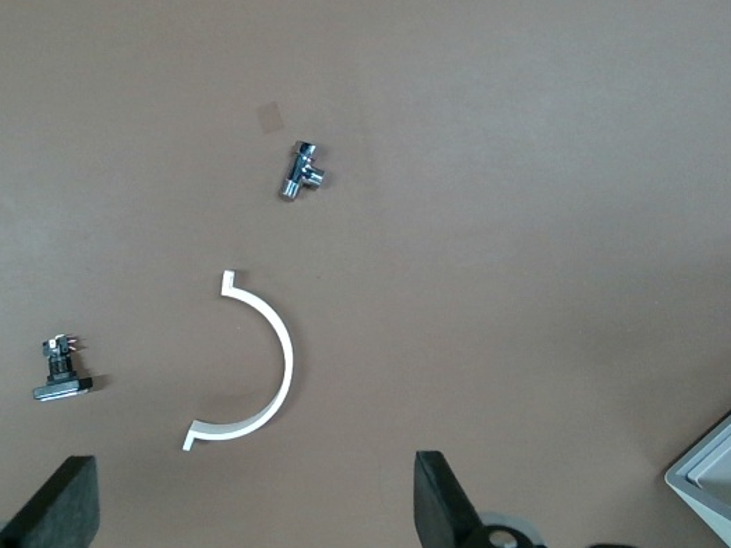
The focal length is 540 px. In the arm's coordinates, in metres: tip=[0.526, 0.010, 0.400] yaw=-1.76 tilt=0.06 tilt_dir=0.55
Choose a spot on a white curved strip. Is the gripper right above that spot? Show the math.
White curved strip: pixel (200, 430)
Going straight down, the gripper lands at: (299, 303)
Offset right in the picture ≈ -0.108 m
Offset up in the picture ≈ -0.133 m
Picture right, in the arm's axes = (cos(yaw), sin(yaw)) = (cos(-1.76), sin(-1.76)) = (-0.188, -0.982)
Picture up, in the arm's axes = (-sin(yaw), cos(yaw)) = (0.982, -0.188)
Move = offset right × picture right + offset up × picture up = -0.108 × (-0.188, -0.982) + (-0.133) × (0.982, -0.188) = (-0.110, 0.131) m
Goal = tip + move = (0.526, 0.010) + (-0.110, 0.131) = (0.416, 0.141) m
Distance to move = √((-0.110)² + 0.131²) = 0.171 m
Lined up (within 0.02 m)? 0.171 ≥ 0.02, so no
